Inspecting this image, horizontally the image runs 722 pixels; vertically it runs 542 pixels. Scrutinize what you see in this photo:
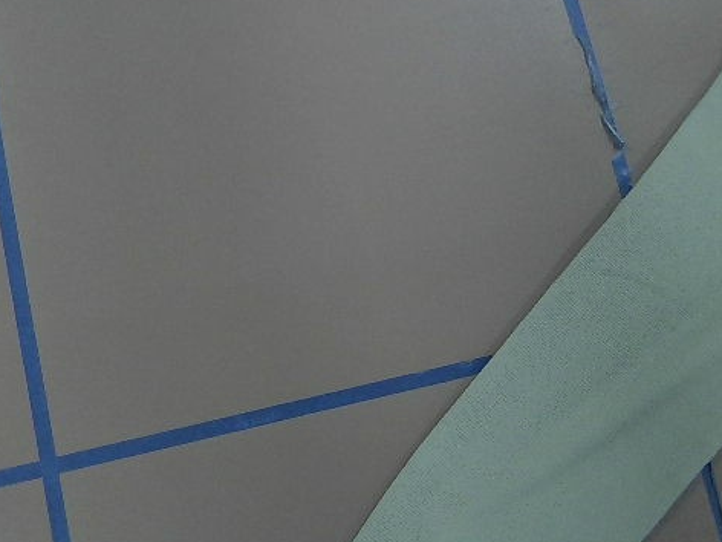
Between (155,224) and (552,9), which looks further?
(552,9)

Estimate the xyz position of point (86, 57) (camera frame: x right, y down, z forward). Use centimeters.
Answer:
(-18.1, -14.1, 45.6)

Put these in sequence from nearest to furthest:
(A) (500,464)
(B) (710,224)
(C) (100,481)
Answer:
(C) (100,481)
(A) (500,464)
(B) (710,224)

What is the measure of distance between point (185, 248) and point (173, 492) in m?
0.150

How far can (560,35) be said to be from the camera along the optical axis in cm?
49.8

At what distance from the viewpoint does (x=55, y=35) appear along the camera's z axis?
45.5 cm

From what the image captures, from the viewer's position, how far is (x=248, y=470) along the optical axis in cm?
43.6

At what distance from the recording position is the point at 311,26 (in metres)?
0.477

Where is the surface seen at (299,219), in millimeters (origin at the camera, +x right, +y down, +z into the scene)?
(-40, -33, 460)

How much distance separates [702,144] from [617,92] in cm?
6.8

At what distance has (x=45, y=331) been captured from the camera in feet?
1.415

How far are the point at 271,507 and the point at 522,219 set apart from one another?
24.4 centimetres

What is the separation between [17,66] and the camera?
17.69 inches

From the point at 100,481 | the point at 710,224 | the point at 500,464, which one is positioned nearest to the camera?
the point at 100,481

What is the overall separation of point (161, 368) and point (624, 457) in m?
0.296

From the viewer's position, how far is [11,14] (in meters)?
0.453

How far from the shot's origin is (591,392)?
1.531 feet

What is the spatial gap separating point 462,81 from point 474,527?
0.288 meters

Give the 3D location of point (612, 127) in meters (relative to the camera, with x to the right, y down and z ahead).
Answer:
(0.170, -0.097, 0.494)

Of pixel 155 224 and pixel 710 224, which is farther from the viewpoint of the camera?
pixel 710 224

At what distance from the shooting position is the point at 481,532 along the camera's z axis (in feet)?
1.466

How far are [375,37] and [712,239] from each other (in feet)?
0.862

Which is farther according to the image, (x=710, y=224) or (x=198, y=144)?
(x=710, y=224)
